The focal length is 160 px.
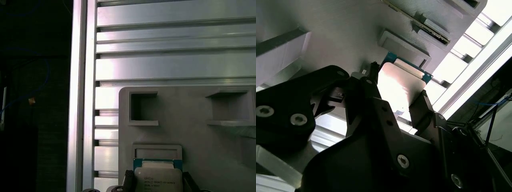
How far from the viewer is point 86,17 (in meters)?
0.225

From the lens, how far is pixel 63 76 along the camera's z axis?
1036mm

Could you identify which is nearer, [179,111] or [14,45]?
[179,111]

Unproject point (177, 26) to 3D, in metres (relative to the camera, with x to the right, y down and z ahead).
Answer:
(0.067, -0.097, 0.212)

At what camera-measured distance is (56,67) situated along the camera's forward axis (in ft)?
3.428

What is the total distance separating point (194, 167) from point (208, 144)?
3.2 cm

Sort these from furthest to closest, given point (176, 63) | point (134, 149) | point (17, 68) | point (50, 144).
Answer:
point (17, 68), point (50, 144), point (176, 63), point (134, 149)

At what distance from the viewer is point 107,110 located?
0.209 metres

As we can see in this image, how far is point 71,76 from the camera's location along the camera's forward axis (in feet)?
0.706

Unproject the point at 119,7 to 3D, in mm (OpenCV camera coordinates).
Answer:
(-12, -128, 222)

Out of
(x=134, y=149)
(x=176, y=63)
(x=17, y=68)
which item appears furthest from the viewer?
(x=17, y=68)

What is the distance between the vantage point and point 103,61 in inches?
8.48

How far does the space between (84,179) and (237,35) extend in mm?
273

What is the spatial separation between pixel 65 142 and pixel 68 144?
87.1 cm

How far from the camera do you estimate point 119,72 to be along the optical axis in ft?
0.696

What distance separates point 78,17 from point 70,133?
0.163 m

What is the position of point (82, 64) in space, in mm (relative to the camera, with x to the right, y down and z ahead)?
(-62, -46, 218)

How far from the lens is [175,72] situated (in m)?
0.206

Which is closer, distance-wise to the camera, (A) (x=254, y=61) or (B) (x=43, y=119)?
(A) (x=254, y=61)

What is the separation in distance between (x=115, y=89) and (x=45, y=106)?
0.973 m

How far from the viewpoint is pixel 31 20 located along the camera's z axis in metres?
1.092

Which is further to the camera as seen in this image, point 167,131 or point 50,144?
point 50,144

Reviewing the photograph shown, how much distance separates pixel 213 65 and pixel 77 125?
0.637 feet
